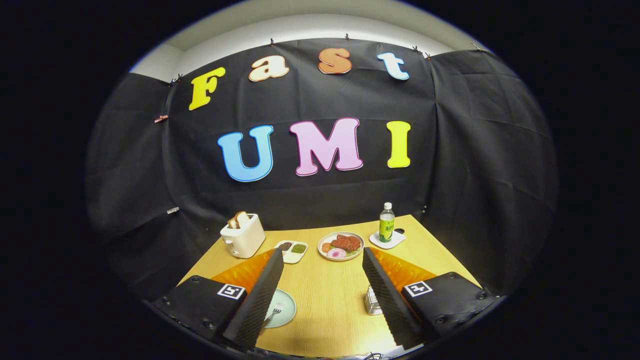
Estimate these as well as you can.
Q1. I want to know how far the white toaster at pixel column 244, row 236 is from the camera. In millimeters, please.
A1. Depth: 627 millimeters.

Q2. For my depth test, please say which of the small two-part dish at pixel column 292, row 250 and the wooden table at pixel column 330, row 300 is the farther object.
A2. The small two-part dish sits farther back.

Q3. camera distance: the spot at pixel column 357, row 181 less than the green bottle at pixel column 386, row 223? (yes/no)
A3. no

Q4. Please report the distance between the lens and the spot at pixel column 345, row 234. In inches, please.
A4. Close to 29.9 inches.

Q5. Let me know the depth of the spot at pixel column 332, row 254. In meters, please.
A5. I'd say 0.624 meters.

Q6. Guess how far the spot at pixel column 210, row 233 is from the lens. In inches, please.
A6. Maybe 38.1 inches.

